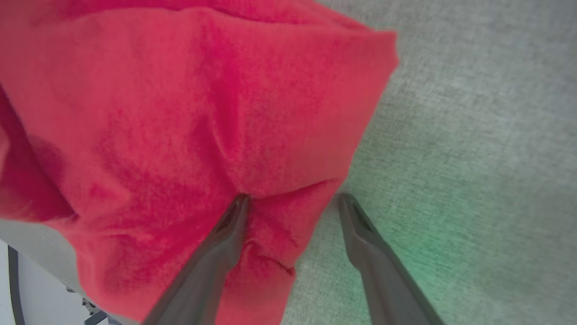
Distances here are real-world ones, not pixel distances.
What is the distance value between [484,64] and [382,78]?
3.3 centimetres

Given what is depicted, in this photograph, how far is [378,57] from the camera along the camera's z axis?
0.076m

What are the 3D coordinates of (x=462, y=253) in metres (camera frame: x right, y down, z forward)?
(0.066, 0.035, 0.083)

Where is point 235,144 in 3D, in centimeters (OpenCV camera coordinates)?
(-2.2, -0.7, 9.4)

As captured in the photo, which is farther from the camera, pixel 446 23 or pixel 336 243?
pixel 336 243

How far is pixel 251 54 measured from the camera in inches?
3.27

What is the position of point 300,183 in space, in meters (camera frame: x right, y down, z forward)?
(0.005, 0.009, 0.092)

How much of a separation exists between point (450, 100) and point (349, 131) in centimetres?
3.5

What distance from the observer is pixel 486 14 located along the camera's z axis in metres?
0.069

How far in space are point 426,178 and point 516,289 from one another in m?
0.057

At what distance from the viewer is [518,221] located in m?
0.076

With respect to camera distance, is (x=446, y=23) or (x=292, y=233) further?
(x=292, y=233)

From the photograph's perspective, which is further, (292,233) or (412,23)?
(292,233)

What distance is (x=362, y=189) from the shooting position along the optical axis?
0.285 ft

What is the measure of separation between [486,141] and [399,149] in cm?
2.9

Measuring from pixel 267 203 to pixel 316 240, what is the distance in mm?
27

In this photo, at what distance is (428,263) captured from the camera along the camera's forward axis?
8.6cm

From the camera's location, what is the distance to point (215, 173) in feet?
0.329

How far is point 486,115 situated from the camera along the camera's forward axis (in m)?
0.073

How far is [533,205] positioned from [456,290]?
0.140 feet

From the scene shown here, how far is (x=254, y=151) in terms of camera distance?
0.298ft
